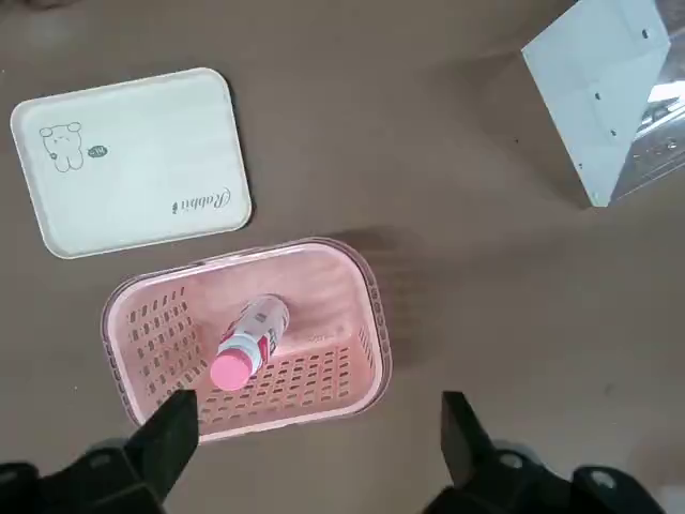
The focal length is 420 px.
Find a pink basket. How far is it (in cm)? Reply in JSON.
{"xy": [165, 320], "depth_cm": 53.5}
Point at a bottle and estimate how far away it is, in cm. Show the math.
Position in the image: (250, 339)
Edge pixels: (228, 328), (268, 357)
Size in the image = sqrt((268 - 228)^2 + (357 - 328)^2) = 49 px
True size: about 5.7 cm
Depth = focal length * true size / size in the image = 420 * 5.7 / 49 = 48.9 cm
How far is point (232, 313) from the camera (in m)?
0.611
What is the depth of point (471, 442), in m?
0.106
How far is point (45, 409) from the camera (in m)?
0.641
